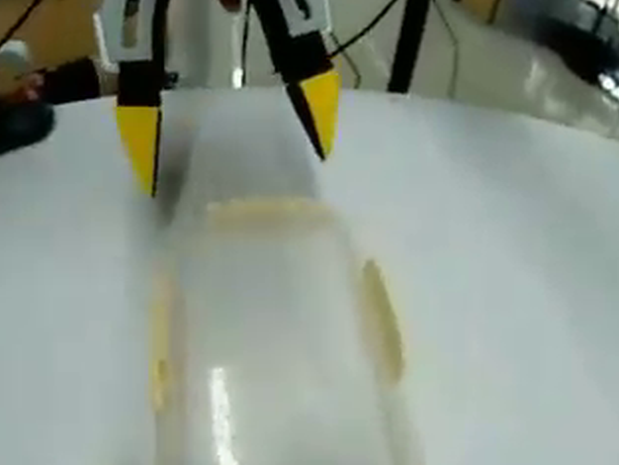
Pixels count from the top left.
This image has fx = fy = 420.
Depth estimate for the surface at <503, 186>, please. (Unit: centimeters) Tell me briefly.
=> Close to 32.3 centimetres.
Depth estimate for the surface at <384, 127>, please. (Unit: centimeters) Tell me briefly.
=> Close to 35.8 centimetres.
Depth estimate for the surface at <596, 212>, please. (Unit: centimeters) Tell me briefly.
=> Close to 32.9 centimetres.
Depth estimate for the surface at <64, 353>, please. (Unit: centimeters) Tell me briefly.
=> Close to 17.5 centimetres.
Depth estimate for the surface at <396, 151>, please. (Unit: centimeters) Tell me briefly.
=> Close to 33.1 centimetres.
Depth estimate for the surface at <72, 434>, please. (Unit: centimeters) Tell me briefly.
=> Close to 14.7 centimetres.
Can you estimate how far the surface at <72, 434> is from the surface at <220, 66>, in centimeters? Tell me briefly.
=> About 210.4 centimetres, straight-line.
